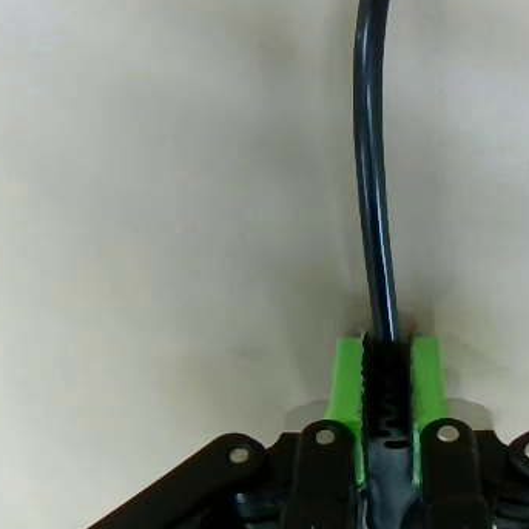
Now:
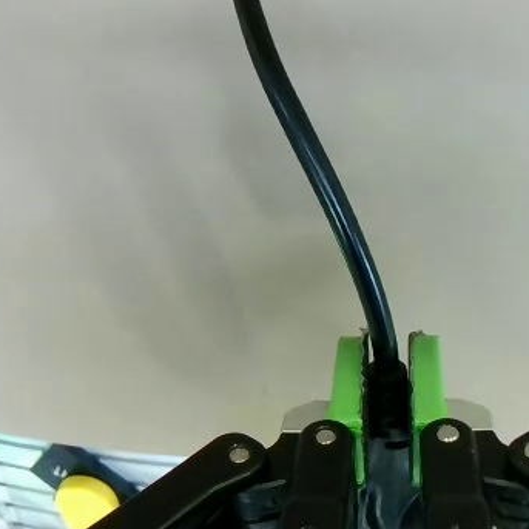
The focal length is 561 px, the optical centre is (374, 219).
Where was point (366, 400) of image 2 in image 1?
on the gripper
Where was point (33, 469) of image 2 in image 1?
out of view
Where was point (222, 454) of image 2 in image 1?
on the gripper
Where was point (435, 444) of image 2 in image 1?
on the gripper
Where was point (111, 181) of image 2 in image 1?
out of view
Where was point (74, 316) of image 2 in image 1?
out of view
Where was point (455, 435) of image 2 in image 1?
on the gripper
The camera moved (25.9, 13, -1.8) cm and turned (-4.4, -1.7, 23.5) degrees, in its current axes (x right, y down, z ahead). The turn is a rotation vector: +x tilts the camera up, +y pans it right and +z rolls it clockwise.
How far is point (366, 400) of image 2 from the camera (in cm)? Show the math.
Same point in image 1: it moves with the camera, so can't triangulate
Depth by eye: about 12.7 cm
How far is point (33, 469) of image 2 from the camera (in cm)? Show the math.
Same point in image 1: out of view, so can't triangulate
Depth by eye: about 41.4 cm
